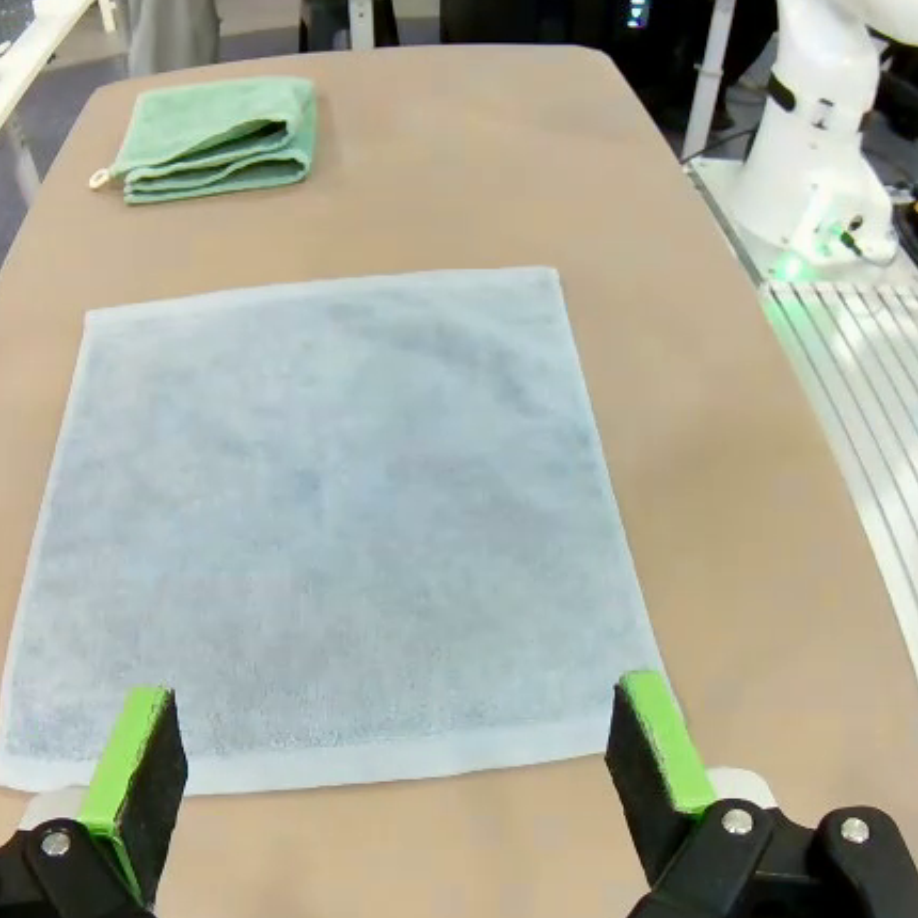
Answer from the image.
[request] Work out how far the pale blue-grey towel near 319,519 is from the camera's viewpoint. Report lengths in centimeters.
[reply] 42cm
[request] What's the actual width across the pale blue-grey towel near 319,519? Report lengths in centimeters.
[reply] 34cm
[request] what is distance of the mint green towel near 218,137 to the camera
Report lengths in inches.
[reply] 24in
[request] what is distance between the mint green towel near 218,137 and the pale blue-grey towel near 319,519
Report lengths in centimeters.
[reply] 38cm
